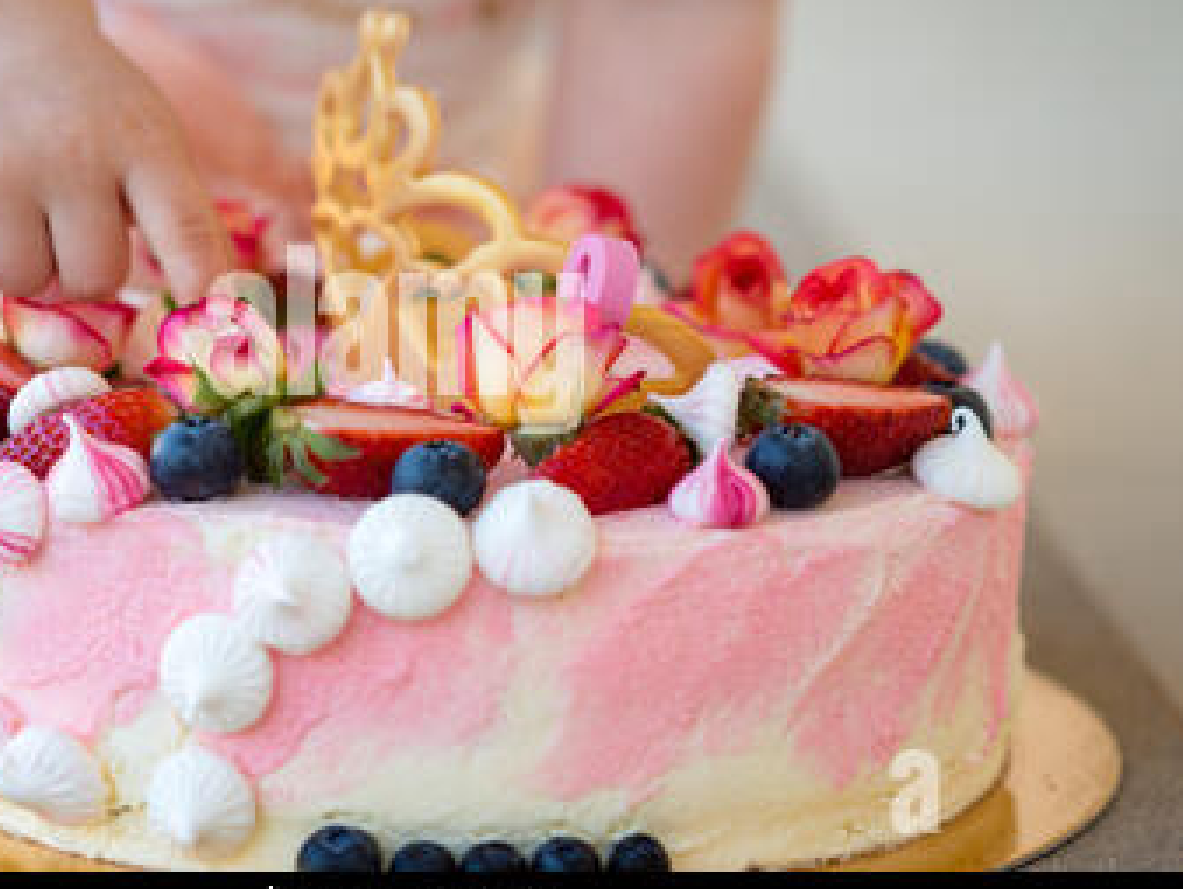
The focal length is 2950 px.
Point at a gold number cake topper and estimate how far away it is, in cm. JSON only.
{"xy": [425, 229], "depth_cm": 65.7}
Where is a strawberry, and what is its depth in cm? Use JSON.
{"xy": [362, 442], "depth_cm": 51.8}
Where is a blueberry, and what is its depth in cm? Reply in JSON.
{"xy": [796, 463], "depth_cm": 52.6}
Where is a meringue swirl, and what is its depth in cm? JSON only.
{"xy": [719, 491], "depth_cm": 51.7}
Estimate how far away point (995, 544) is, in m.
0.555
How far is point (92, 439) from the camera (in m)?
0.523
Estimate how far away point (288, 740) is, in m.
0.517
